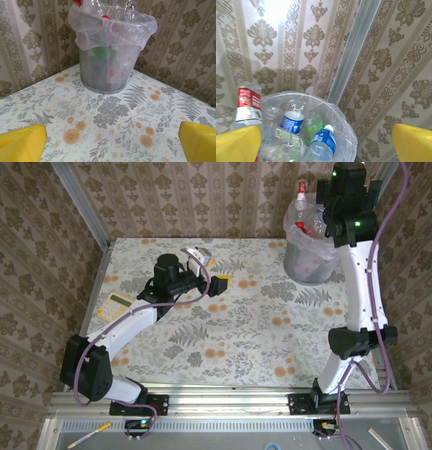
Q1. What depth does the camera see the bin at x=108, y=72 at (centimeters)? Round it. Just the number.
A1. 46

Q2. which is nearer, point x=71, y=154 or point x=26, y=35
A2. point x=71, y=154

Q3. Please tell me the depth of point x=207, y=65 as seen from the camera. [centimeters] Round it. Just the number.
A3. 58

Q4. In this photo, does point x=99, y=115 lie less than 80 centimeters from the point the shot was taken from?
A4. yes

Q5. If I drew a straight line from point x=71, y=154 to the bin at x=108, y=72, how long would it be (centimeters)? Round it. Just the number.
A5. 27

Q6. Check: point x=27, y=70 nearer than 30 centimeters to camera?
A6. no

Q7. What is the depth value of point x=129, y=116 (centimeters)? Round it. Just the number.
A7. 46

